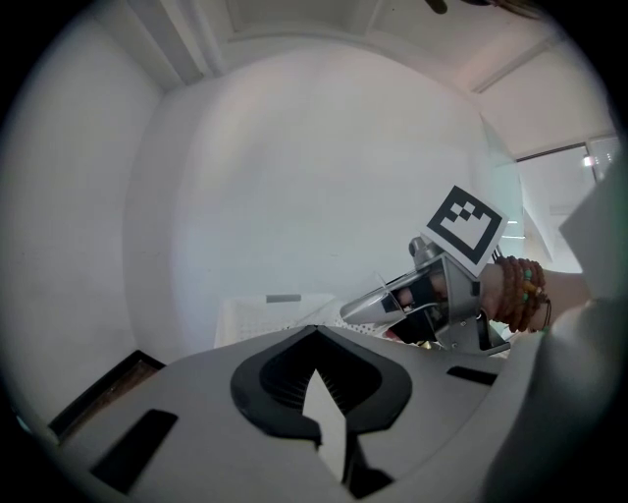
<question>Guess how far pixel 335,234 is from the lens. Use centimetres. Reply in plain English.</question>
<answer>Close to 60.6 centimetres.</answer>
<question>Guess how far pixel 246,287 is from the lens. Use centimetres. Reply in plain English.</question>
<answer>Close to 60.3 centimetres.</answer>
<question>Guess how far pixel 205,217 is from the lens. Use centimetres. Reply in plain English.</question>
<answer>Close to 56.4 centimetres.</answer>
<question>Guess how far pixel 336,246 is from the lens. Use centimetres. Reply in plain English.</question>
<answer>Close to 61.1 centimetres.</answer>
